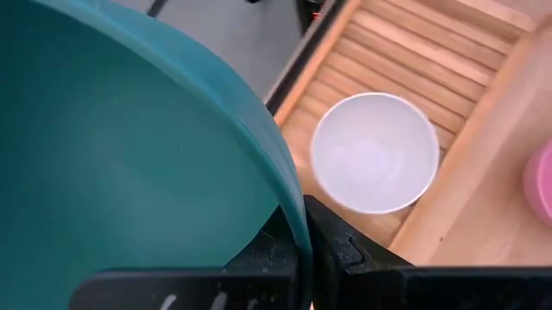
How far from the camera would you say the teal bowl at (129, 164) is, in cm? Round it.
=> ~14 centimeters.
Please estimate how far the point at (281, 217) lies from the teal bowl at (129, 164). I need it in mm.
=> ~92 millimeters.
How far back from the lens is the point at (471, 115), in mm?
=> ~382 millimeters.
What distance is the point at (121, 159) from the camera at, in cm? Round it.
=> ~13 centimeters.
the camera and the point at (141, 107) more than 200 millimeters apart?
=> No.
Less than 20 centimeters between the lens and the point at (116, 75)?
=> Yes.
